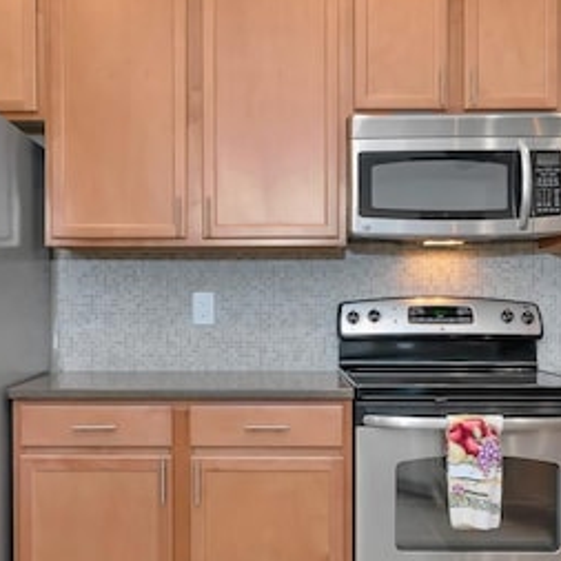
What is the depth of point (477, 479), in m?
2.695
